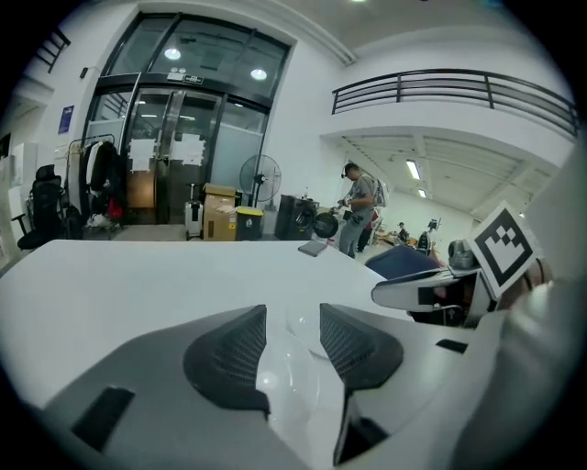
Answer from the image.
**Between pixel x=319, y=158 and pixel x=303, y=322, which is further from where the shot was taken?**
That's pixel x=319, y=158.

**how far away is pixel x=359, y=141 from the camera in this shot**
Looks like 2.98 meters.

**Say whether pixel x=232, y=304 sits closer to the lens than pixel x=304, y=208 does. Return a boolean.**
true

**Distance from camera to pixel x=301, y=179: does it exceed 2 meters? Return a boolean.**
true

**how far apart pixel x=232, y=304 and pixel x=304, y=208**
About 2.38 meters, straight-line.

**Need depth of pixel x=297, y=191 from the camera.**
3.03 meters from the camera.

